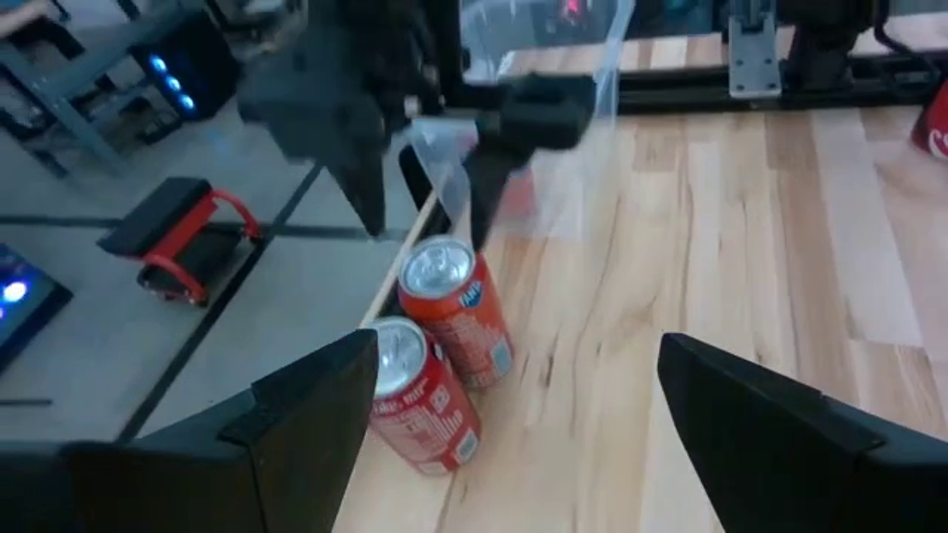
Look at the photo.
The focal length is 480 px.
How far is the can @ (449, 298) in front of your fingers, counting only the gripper's forward direction, in millimeters? Digits only.
191
The can @ (449, 298) — left of the gripper or not? Answer yes or no.
Yes
